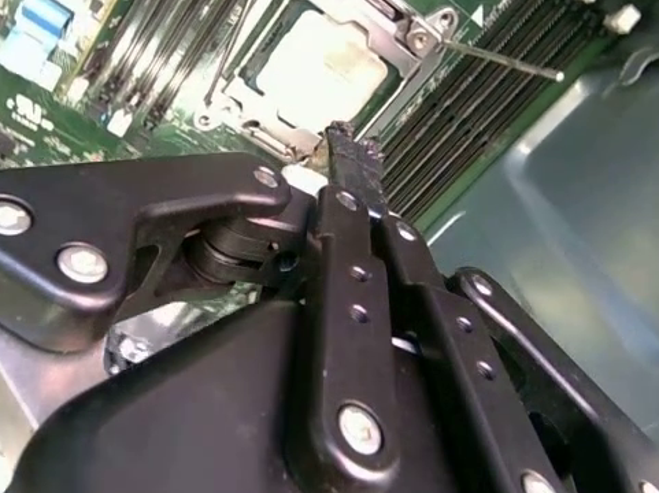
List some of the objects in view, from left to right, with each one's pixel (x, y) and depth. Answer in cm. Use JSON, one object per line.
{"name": "black memory slot", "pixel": [478, 84], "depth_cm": 22.9}
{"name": "black memory slot", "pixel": [562, 37], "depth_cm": 22.0}

